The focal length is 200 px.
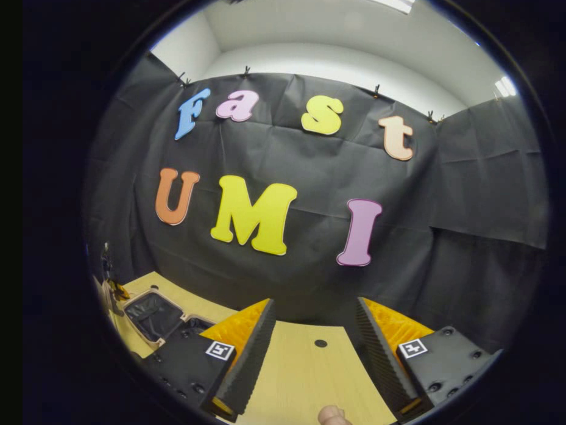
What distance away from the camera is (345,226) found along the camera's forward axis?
2.700 ft

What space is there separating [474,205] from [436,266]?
0.422 m

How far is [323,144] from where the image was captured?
0.861m

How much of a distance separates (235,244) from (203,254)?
0.189 m

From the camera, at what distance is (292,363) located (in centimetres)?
52.6

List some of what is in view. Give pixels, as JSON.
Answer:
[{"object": "table", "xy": [308, 383]}]

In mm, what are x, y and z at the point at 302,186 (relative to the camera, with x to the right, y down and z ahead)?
(81, -128, 845)

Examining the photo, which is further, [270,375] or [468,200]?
[468,200]

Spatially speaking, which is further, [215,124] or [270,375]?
[215,124]

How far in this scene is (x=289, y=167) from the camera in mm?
855

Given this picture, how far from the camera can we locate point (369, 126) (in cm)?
87.7

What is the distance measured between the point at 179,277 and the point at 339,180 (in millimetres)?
1004

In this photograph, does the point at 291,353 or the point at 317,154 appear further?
the point at 317,154

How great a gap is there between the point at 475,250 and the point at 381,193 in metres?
0.570

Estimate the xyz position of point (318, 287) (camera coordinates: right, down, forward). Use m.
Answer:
(0.153, 0.378, 0.830)

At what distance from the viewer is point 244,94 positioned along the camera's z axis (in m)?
0.918

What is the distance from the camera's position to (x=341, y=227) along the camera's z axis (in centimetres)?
82.1

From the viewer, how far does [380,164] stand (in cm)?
84.5
